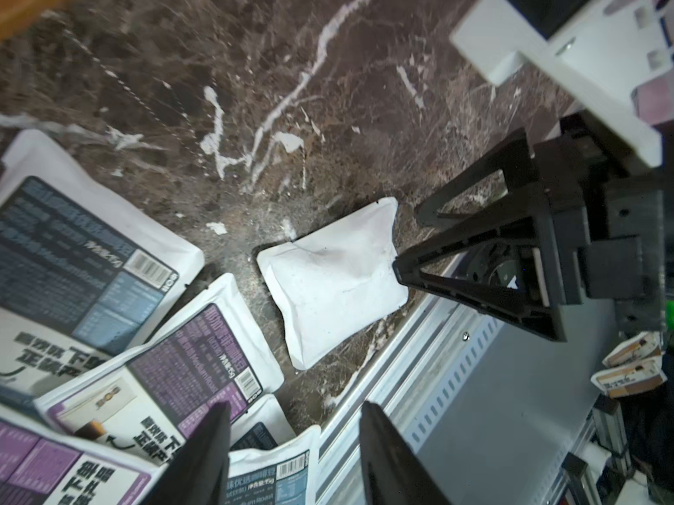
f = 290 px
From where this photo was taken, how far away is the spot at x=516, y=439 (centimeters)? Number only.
45.1

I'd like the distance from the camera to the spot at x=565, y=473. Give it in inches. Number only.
22.9

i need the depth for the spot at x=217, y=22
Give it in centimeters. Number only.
15.3

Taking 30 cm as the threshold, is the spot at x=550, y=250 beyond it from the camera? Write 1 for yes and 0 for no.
0

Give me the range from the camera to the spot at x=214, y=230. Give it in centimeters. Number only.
17.0

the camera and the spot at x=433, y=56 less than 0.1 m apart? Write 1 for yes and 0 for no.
0

